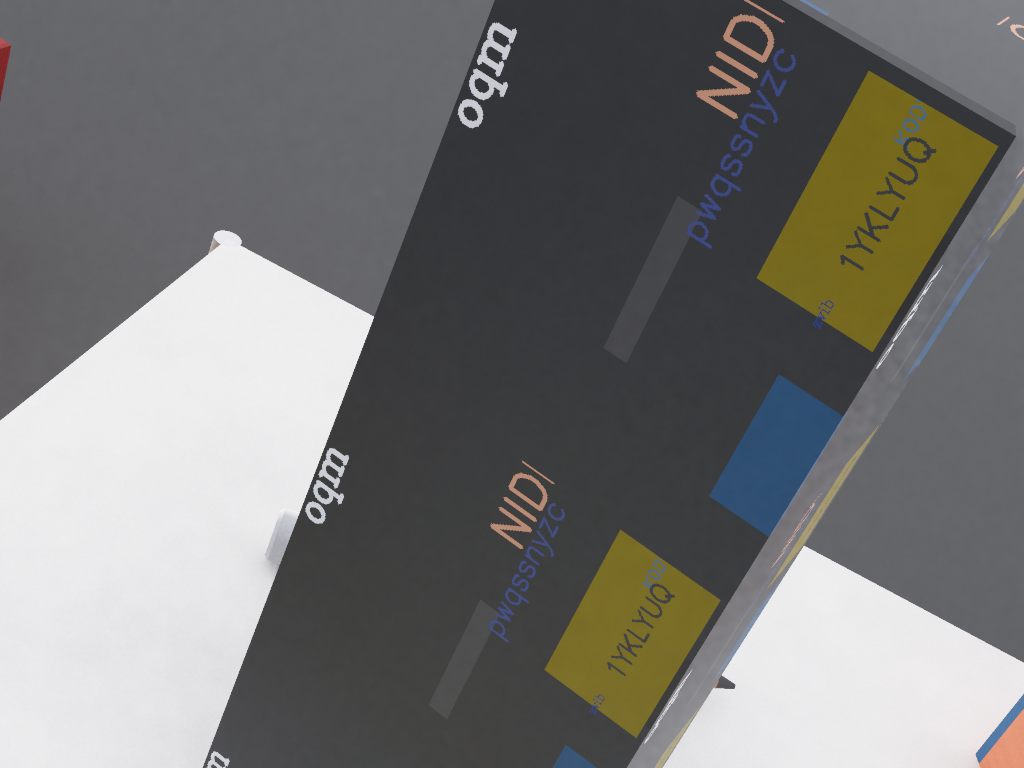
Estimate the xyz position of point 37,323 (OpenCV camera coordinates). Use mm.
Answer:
(-800, -102, 2693)

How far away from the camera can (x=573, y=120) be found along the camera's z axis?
8.30 inches

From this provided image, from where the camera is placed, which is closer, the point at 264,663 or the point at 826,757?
the point at 264,663

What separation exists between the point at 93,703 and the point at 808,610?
8.16 inches

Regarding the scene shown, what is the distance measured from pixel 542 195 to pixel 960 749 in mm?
273

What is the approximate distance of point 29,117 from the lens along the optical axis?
10.429 ft

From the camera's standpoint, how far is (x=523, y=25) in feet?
0.69

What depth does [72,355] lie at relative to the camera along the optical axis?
104.76 inches

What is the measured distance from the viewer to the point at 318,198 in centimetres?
332.9

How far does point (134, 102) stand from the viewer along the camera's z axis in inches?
132.57

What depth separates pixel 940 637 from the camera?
46.6 centimetres

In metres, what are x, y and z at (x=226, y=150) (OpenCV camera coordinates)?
(-0.599, -0.490, 3.348)

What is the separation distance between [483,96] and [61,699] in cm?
18.6

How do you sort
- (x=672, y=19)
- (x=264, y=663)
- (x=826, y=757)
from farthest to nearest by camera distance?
(x=826, y=757)
(x=264, y=663)
(x=672, y=19)

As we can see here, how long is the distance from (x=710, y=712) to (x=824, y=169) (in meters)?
0.24

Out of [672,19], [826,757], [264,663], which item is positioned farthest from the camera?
[826,757]

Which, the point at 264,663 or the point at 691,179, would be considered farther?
the point at 264,663

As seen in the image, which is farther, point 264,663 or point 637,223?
point 264,663

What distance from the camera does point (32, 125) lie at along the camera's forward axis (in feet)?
10.37

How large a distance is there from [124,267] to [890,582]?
5.020ft

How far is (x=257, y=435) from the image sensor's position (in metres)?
0.43

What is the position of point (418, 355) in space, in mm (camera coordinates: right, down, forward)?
(-14, -4, 238)

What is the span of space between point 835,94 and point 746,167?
0.01 m
